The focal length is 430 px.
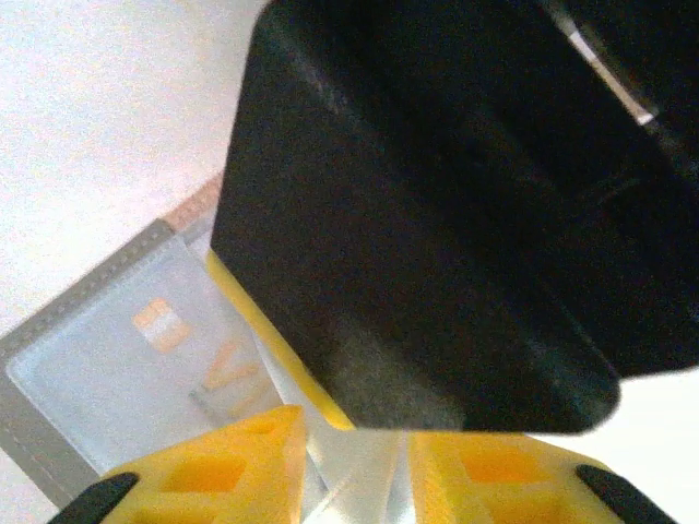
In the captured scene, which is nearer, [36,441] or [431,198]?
[431,198]

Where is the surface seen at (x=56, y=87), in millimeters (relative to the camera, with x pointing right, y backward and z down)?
(-72, -104, -43)

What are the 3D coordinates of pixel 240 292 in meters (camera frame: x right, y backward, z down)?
(-0.017, -0.067, 0.005)

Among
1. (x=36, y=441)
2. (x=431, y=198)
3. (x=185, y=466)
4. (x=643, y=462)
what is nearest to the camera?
(x=431, y=198)

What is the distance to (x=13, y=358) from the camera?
0.10 metres

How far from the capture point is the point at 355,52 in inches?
1.75

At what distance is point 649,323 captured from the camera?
43mm

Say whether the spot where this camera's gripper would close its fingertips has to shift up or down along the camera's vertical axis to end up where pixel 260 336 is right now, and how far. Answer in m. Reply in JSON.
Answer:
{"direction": "up", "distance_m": 0.023}

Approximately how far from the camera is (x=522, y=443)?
0.221 feet

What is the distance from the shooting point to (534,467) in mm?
62

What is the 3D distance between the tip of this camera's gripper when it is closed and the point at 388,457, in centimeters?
2.6

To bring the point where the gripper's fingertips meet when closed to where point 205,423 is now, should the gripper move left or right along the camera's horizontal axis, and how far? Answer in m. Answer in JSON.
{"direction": "left", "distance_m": 0.038}

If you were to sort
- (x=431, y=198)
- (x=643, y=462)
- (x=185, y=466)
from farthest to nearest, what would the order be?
(x=643, y=462)
(x=185, y=466)
(x=431, y=198)

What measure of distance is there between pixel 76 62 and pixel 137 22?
0.02 metres

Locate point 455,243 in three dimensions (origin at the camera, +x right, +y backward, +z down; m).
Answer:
(0.010, -0.042, -0.002)

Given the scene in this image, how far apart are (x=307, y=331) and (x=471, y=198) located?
0.098 ft

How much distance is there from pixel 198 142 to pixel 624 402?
14.2cm

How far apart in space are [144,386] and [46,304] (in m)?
0.03

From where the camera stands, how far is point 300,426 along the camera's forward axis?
77mm

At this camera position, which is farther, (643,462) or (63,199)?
(643,462)

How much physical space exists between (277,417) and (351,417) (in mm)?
23

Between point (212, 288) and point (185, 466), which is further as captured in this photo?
point (212, 288)

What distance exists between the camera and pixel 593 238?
43 mm

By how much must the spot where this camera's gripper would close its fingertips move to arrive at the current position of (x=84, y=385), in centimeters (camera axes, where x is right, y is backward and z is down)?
(-6.6, -1.0, -0.5)

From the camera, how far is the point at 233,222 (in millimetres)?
60

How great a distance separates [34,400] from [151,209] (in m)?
0.05

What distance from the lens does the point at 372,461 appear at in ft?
0.36
